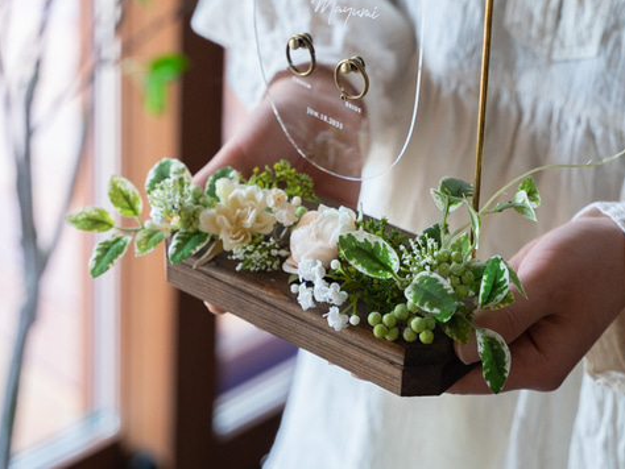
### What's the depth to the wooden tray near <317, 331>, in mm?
763

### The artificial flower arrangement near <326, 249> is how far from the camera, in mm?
786

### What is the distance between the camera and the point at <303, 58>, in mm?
834

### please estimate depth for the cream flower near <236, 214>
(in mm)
821

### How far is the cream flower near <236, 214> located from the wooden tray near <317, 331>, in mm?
95

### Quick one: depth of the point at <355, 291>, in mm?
779

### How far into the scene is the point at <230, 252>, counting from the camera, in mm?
835

